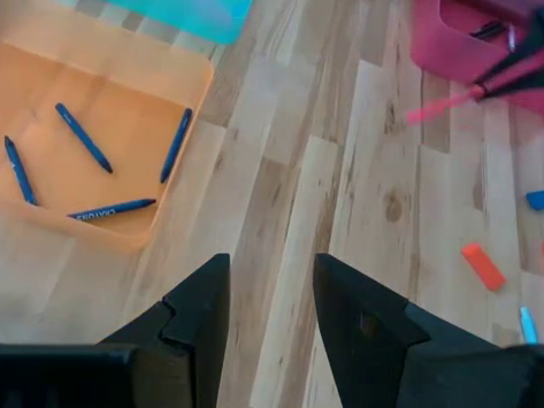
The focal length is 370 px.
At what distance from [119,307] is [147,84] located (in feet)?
0.75

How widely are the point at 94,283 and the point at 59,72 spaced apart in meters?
0.22

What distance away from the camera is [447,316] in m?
0.38

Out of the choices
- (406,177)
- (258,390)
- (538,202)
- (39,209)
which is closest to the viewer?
(39,209)

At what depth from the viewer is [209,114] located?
0.40 meters

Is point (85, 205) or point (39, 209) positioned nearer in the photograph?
point (39, 209)

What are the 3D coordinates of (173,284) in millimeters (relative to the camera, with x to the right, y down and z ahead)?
(-86, 70, 317)

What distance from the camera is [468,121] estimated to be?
0.51 m

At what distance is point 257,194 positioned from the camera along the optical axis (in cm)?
37.5

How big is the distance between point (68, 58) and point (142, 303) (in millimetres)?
264

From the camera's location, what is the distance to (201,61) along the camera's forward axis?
1.119 feet

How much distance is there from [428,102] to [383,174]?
0.466 feet

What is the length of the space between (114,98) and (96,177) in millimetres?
93

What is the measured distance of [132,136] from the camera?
0.36m

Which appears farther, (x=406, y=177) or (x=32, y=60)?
(x=406, y=177)

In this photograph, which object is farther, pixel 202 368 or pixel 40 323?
pixel 40 323

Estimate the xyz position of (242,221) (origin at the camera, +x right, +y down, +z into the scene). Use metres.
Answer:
(-0.030, 0.017, 0.359)

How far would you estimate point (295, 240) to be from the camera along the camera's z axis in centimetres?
36.6

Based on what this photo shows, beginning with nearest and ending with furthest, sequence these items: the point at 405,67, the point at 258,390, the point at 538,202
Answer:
the point at 258,390
the point at 538,202
the point at 405,67

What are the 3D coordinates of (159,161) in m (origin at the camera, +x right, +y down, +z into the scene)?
(-0.111, -0.042, 0.358)

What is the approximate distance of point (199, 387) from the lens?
0.06 m

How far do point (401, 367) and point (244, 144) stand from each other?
1.141 ft

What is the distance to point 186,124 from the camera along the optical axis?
1.256 feet
